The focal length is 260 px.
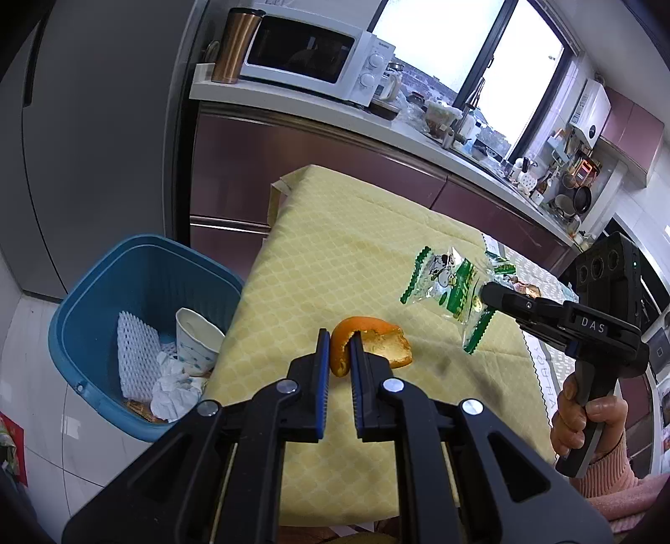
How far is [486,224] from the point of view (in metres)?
0.892

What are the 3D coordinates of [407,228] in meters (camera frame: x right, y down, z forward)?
(0.104, -0.062, 0.371)

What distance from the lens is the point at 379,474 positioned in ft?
0.410

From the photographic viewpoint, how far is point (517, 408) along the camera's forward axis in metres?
0.199

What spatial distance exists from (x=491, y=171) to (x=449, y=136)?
756 mm

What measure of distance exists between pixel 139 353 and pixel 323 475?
0.894 feet

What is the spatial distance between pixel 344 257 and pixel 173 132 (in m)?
0.497

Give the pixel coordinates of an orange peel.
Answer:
(369, 345)

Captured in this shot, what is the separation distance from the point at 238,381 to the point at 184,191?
63.9 centimetres

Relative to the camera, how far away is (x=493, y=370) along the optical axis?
0.749 ft

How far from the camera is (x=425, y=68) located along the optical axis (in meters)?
0.980

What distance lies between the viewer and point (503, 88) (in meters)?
1.075

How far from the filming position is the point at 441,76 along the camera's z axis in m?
1.018

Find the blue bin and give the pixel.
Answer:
(84,301)

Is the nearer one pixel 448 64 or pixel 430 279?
pixel 430 279

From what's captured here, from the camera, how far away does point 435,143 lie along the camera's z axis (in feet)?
2.634

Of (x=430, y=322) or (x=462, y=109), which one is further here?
(x=462, y=109)

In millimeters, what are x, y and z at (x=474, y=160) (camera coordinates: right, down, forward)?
(757, -608, 1193)

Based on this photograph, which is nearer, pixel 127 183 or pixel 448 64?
pixel 127 183
